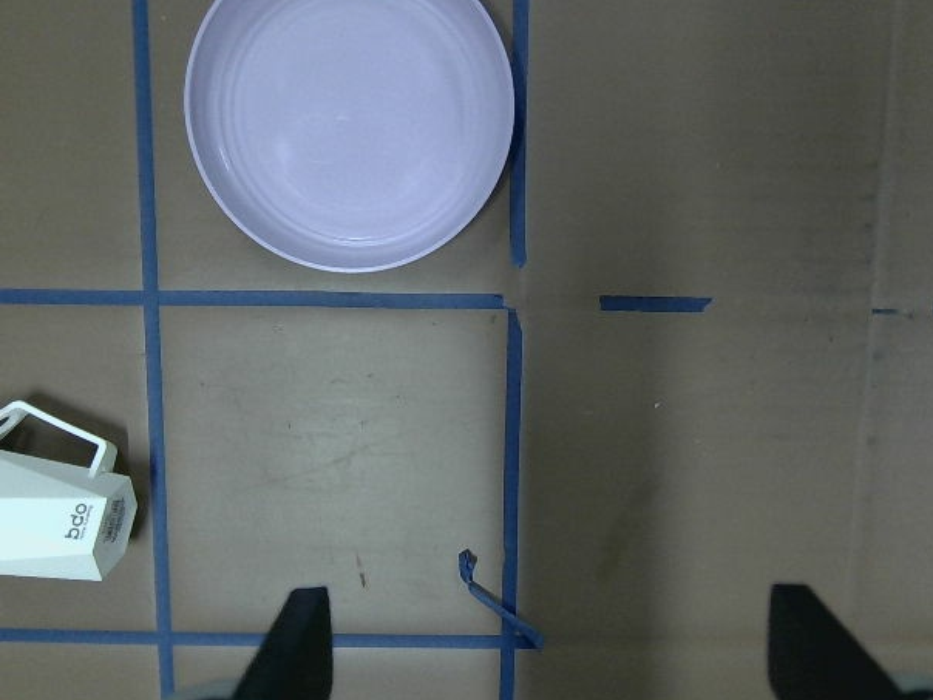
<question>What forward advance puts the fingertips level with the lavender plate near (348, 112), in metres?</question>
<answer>0.315 metres</answer>
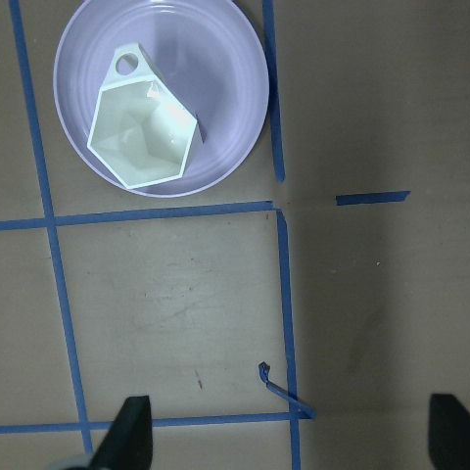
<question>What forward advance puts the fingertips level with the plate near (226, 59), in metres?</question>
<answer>0.293 metres</answer>
